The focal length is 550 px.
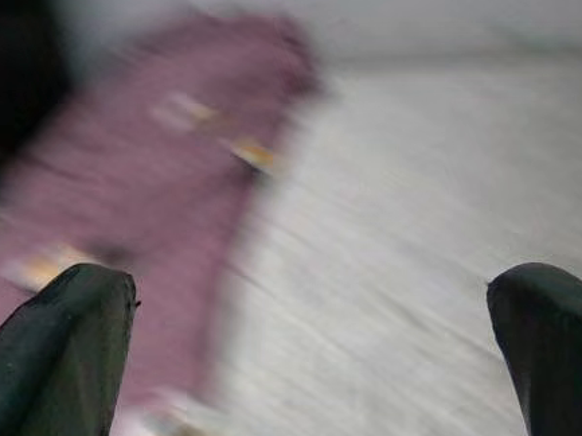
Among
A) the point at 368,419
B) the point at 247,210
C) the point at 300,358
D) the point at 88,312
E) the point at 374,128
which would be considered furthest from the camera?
the point at 374,128

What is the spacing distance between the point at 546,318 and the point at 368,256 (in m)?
0.55

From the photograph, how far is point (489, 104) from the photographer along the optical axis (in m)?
0.95

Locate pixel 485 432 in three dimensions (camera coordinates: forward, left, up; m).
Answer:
(0.426, -0.154, -0.169)

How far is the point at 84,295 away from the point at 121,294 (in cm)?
1.4

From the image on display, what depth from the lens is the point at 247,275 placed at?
2.041 ft

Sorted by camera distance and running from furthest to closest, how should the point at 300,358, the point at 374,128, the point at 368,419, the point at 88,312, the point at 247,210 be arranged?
1. the point at 374,128
2. the point at 247,210
3. the point at 300,358
4. the point at 368,419
5. the point at 88,312

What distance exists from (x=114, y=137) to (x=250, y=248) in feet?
1.25

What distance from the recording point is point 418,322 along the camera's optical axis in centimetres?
53.6

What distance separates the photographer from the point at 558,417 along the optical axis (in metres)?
0.08

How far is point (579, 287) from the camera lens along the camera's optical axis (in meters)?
0.09

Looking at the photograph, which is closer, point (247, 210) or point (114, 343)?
point (114, 343)

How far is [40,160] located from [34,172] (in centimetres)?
3.1

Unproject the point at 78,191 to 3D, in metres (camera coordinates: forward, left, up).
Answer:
(0.783, 0.306, 0.037)

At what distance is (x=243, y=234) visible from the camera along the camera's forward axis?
69.6 centimetres

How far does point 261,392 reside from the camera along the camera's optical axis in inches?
18.97

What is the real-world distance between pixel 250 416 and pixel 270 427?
0.85 inches

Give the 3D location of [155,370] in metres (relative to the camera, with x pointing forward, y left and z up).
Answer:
(0.486, 0.123, -0.139)

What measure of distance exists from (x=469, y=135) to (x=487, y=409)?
52.4 centimetres

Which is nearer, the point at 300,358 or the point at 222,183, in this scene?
the point at 300,358

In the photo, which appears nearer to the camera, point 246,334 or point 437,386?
point 437,386

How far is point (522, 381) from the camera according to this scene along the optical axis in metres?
0.10

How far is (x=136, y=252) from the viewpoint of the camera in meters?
0.64
